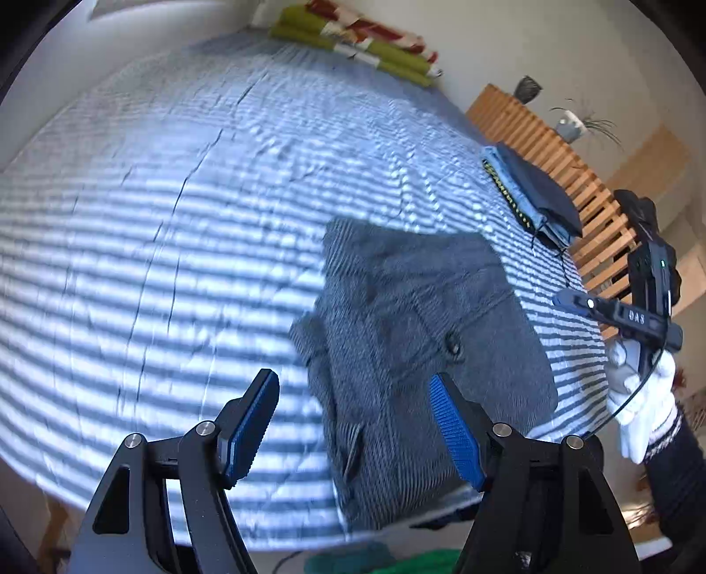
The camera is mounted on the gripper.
[request] Kindly provide the distance between the striped bed seen at <154, 264> and the grey houndstooth pants seen at <419, 345>. A rough figure will do.
[reply] ~242 millimetres
[request] Need to know if the striped bed seen at <154, 264> is further from the camera than the surface at <566, 158>.
[reply] no
[request] Camera-to-surface at <169, 268> range? A rough figure will do.
[reply] ~193 millimetres
[request] camera to the grey houndstooth pants seen at <419, 345> distance pls
A rough figure will do.
[reply] ~228 millimetres
[request] What depth would a depth sensor at the camera report for the surface at <455, 303>? A rough figure will do.
[reply] ~267 millimetres
